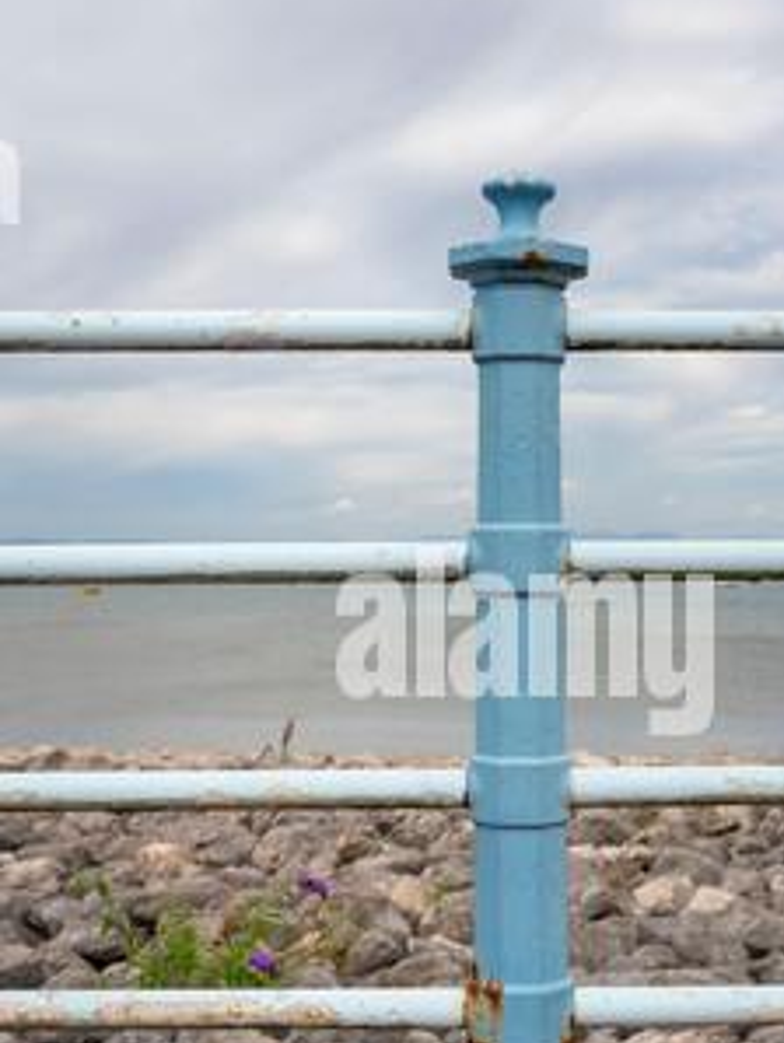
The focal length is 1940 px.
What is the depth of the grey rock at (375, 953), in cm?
414.6
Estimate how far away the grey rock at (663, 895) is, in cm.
490.2
